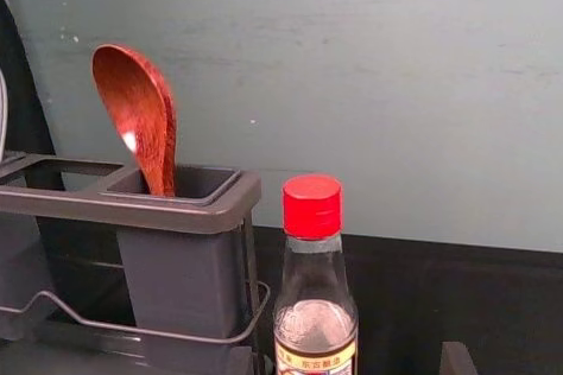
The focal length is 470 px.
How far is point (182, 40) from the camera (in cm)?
79.0
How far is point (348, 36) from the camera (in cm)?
73.3
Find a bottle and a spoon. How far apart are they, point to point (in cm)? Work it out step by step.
Bottle: at (318, 347), depth ≈ 24.0 cm
Spoon: at (139, 113), depth ≈ 26.8 cm
Difference in the image plane ≈ 16.2 cm
Depth difference = 26.8 − 24.0 = 2.8 cm
Total distance = √(difference in the image plane² + depth difference²) = √(16.2² + 2.8²) = 16.4 cm
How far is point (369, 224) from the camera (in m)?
0.857
